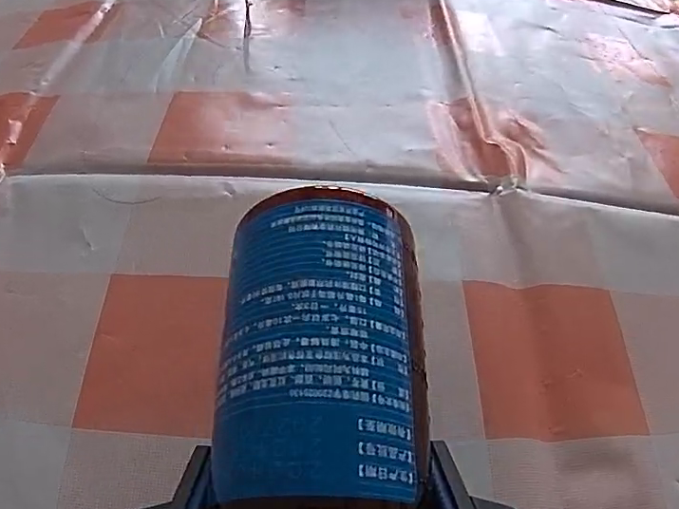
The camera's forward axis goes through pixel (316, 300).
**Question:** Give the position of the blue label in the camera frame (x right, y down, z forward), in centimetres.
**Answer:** [0.0, 1.4, 9.7]

